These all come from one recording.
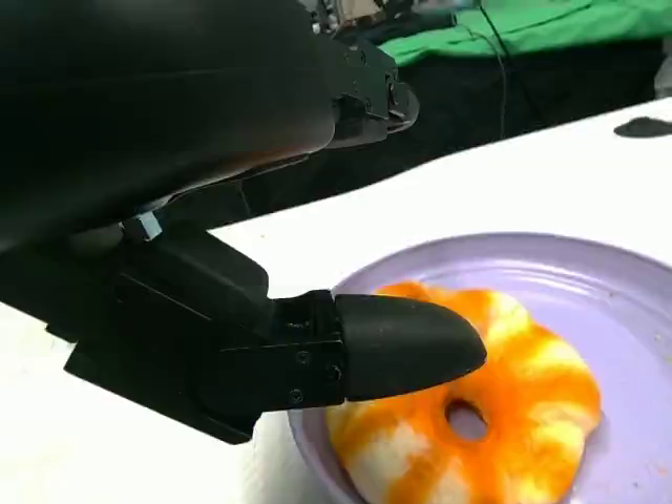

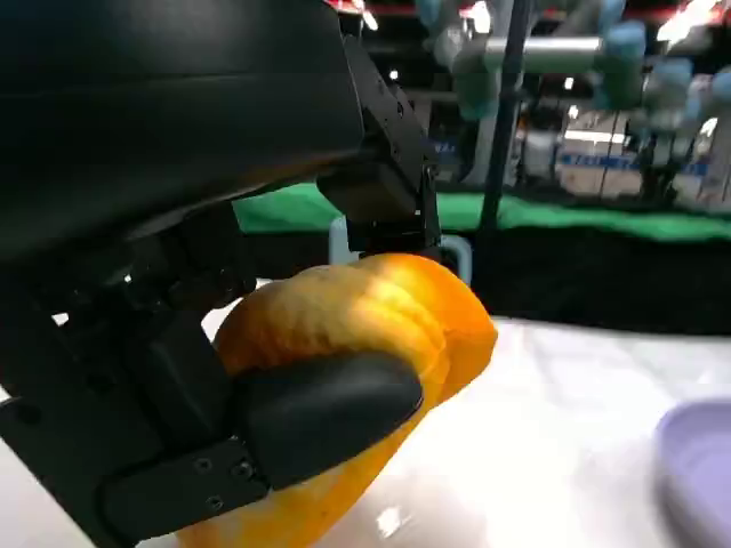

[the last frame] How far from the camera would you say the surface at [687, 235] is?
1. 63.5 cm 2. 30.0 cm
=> 1
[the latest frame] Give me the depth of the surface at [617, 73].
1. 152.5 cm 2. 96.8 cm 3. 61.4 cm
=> 2
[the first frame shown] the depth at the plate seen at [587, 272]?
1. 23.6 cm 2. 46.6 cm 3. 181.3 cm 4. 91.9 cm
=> 1
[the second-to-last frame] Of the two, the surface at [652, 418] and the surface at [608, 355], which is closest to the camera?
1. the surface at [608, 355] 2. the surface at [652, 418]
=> 2
